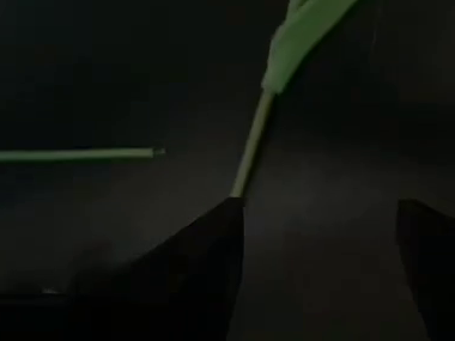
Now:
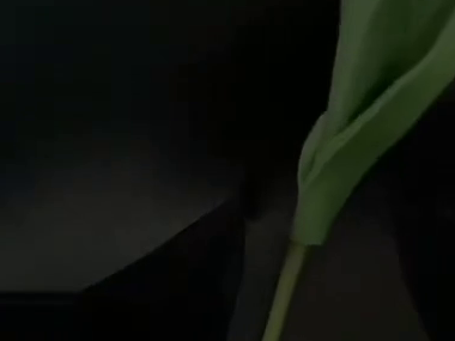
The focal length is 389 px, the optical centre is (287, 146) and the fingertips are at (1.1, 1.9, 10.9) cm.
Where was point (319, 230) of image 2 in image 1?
[281, 80]
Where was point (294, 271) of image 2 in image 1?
[265, 106]
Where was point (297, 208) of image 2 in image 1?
[267, 70]
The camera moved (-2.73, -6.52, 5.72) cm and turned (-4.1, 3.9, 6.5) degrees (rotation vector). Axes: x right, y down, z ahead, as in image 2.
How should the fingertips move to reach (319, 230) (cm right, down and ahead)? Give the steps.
Match in image 1: (281, 80)
Lens distortion: small
With the camera's turn undone = (281, 80) rotated by (4.1, -3.9, -6.5) degrees = (245, 53)
Parallax in y = 53 - 230 = -177 px
Pixels from centre = 53 - 146 = -93 px
Depth = (focal length * move down - pixels from centre * move ahead) / parallax = (389 * (-6.52) - (-93) * 5.72) / (-177) = (-2536.28 - (-531.96)) / (-177) = -2004.32 / (-177) = 11.3 cm
Right of the camera = (x - centre x) * depth / focal length = (319 - 287) * 11.3 / 389 = 0.9 cm
Down from the camera = (y - centre y) * depth / focal length = (230 - 146) * 11.3 / 389 = 2.4 cm
Offset = (right, down, depth) - fingertips = (0.9, 2.4, 11.3) - (1.1, 1.9, 10.9) = (-0.2, 0.5, 0.4) cm
If I closed now, would that point be between the fingertips? yes
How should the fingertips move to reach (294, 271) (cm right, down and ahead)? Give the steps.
Match in image 1: (265, 106)
Lens distortion: small
With the camera's turn undone = (265, 106) rotated by (4.1, -3.9, -6.5) degrees = (232, 82)
Parallax in y = 82 - 271 = -189 px
Pixels from centre = 82 - 146 = -64 px
Depth = (focal length * move down - pixels from centre * move ahead) / parallax = (389 * (-6.52) - (-64) * 5.72) / (-189) = (-2536.28 - (-366.08)) / (-189) = -2170.2 / (-189) = 11.5 cm
Right of the camera = (x - centre x) * depth / focal length = (294 - 287) * 11.5 / 389 = 0.2 cm
Down from the camera = (y - centre y) * depth / focal length = (271 - 146) * 11.5 / 389 = 3.7 cm
Offset = (right, down, depth) - fingertips = (0.2, 3.7, 11.5) - (1.1, 1.9, 10.9) = (-0.9, 1.8, 0.6) cm
If I closed now, would that point be between the fingertips? no
